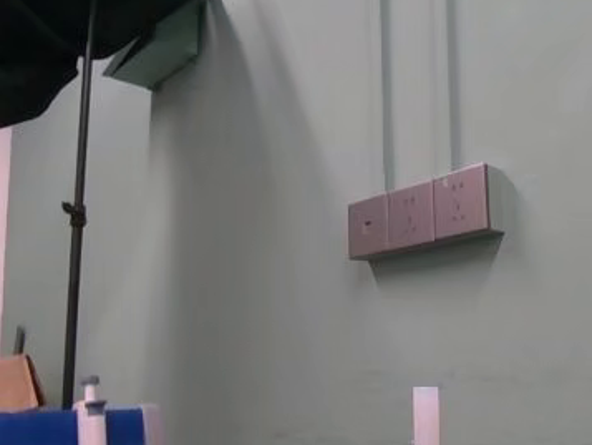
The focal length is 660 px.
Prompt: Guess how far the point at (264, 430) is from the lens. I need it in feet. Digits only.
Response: 3.8

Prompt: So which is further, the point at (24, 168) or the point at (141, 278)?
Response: point at (24, 168)

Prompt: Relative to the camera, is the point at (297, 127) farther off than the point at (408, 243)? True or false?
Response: True.

